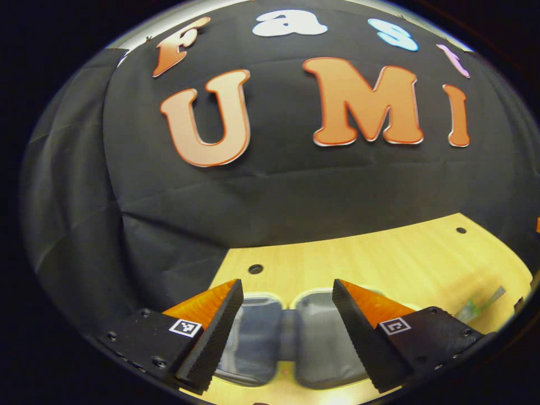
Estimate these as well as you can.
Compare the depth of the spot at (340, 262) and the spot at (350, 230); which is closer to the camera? The nearer one is the spot at (340, 262).
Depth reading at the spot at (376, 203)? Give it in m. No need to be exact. 0.57 metres or so.
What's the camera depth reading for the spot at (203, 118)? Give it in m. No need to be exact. The depth is 0.48 metres.
